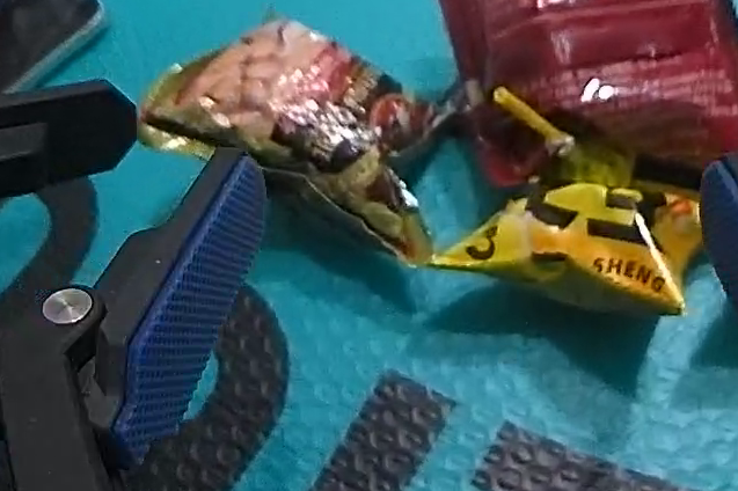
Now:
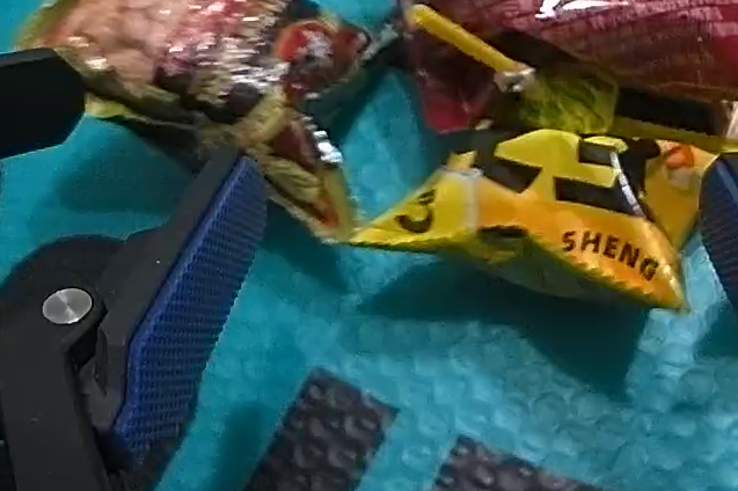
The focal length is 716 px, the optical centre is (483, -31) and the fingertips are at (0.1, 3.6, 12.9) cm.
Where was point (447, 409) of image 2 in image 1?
[496, 402]
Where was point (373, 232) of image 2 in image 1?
[446, 259]
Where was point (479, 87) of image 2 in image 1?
[528, 152]
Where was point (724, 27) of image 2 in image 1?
[718, 110]
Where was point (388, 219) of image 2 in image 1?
[459, 249]
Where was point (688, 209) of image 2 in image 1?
[688, 247]
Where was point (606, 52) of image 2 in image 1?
[628, 127]
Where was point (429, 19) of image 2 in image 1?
[497, 97]
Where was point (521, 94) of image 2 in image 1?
[564, 157]
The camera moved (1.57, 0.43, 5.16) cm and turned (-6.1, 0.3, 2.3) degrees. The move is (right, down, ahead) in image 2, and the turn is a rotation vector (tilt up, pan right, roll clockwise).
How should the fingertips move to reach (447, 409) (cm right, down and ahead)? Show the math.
Same point in image 1: (496, 402)
Lens distortion: too large to triangulate
Estimated depth: about 14.5 cm
Right of the camera: about -0.8 cm
Down from the camera: about 10.3 cm
Offset = (right, down, depth) - fingertips = (-0.8, 10.3, 14.5) - (0.1, 3.6, 12.9) = (-0.9, 6.7, 1.6) cm
Would the fingertips close on that exact spot? no
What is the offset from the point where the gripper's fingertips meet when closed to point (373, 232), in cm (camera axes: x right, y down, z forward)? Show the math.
Same point in image 1: (446, 259)
Lens distortion: large, but it has little effect on this depth
Without the rotation = (446, 259) rotated by (6.1, -0.3, -2.3) degrees = (453, 175)
Shift in x = 453 - 373 = 80 px
Pixels from centre = 453 - 483 = -30 px
Depth = (focal length * move right - pixels from centre * move ahead) / shift = (716 * 1.57 - (-30) * 5.16) / 80 = (1124.12 - (-154.8)) / 80 = 1278.92 / 80 = 16.0 cm
Right of the camera: about -2.6 cm
Down from the camera: about 6.2 cm
Offset = (right, down, depth) - fingertips = (-2.6, 6.2, 16.0) - (0.1, 3.6, 12.9) = (-2.7, 2.6, 3.1) cm
Would the fingertips close on that exact spot? no
